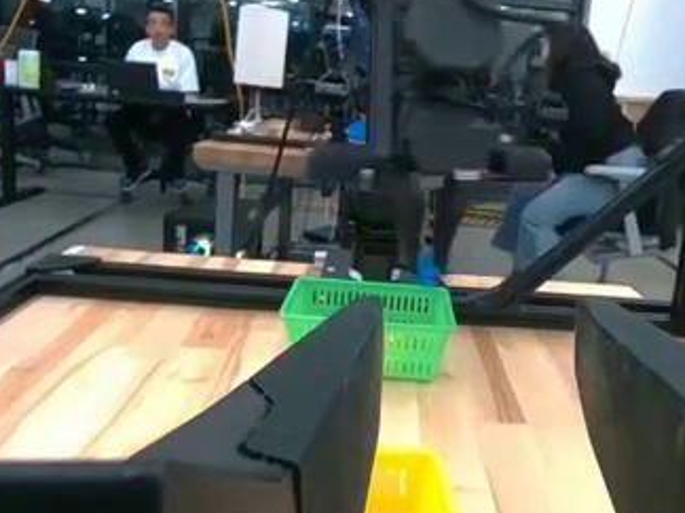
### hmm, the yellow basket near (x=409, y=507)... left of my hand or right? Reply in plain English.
The lateral correction needed for the yellow basket near (x=409, y=507) is to the left.

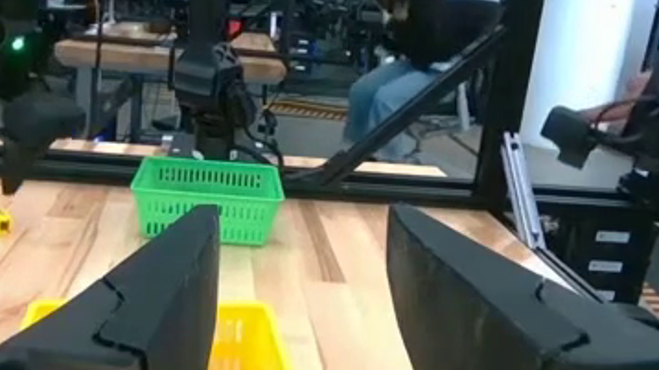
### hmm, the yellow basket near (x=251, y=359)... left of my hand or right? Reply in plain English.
The lateral correction needed for the yellow basket near (x=251, y=359) is to the left.

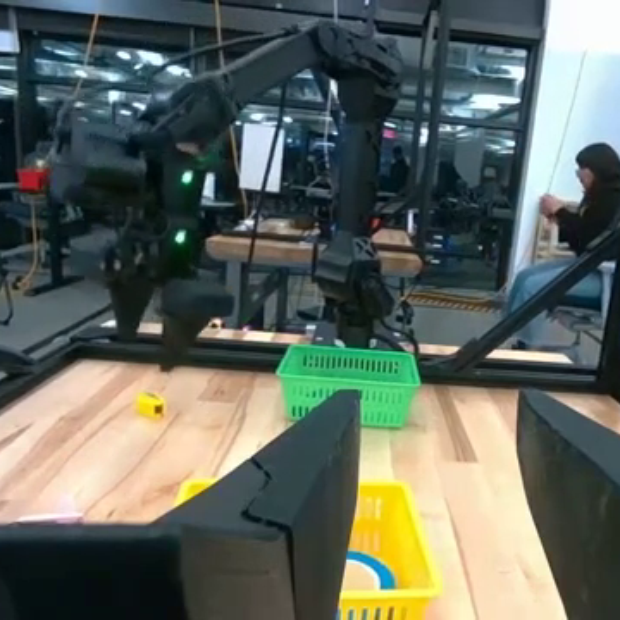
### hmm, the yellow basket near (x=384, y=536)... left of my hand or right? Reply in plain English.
The lateral correction needed for the yellow basket near (x=384, y=536) is to the left.

